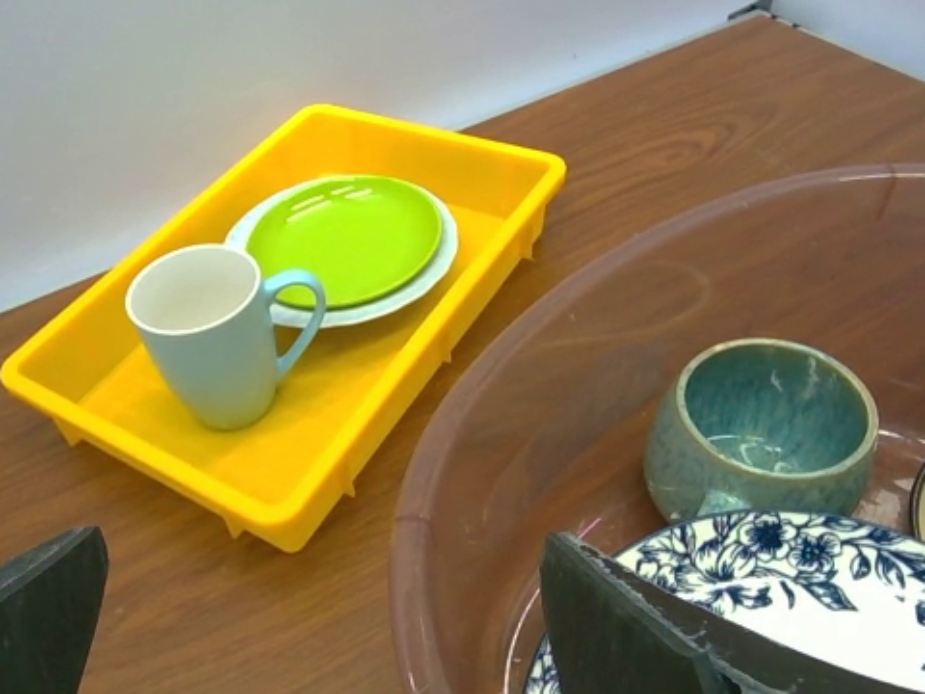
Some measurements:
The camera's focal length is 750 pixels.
is the blue-floral plate @ (852, 592) right of your jaws?
Answer:
Yes
In this photo, is the dark teal mug @ (766, 425) on the left or the right side of the gripper?
Answer:
right
The direction from the blue-floral plate @ (852, 592) to the dark teal mug @ (766, 425) in the image: down or up?
Answer:
up
